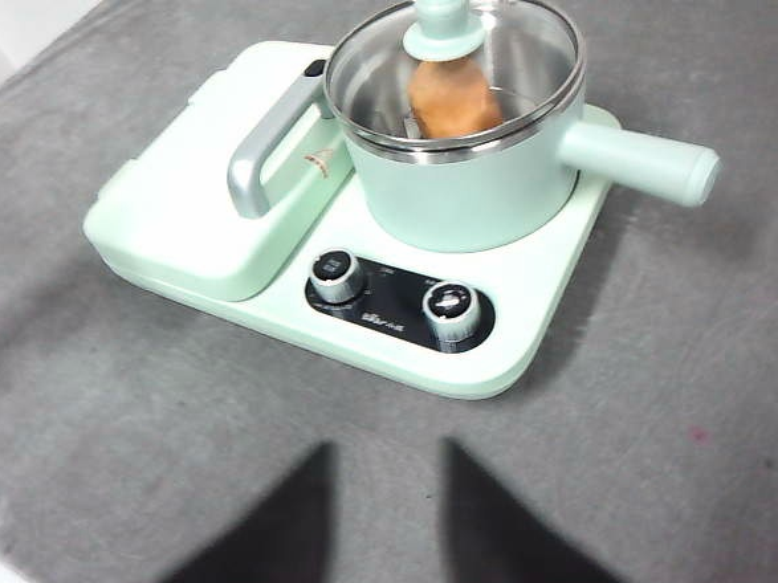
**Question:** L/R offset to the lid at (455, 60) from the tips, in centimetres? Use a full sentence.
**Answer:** Laterally, the lid at (455, 60) lies away from the gripper tips by 4.1 centimeters to the right.

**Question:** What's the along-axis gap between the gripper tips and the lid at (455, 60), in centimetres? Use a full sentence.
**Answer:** In the pointing direction, the distance still to close between the jaws and the lid at (455, 60) is 28.0 centimeters.

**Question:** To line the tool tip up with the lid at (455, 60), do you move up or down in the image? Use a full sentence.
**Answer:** Pointing the TCP at the lid at (455, 60) means moving it in the image up.

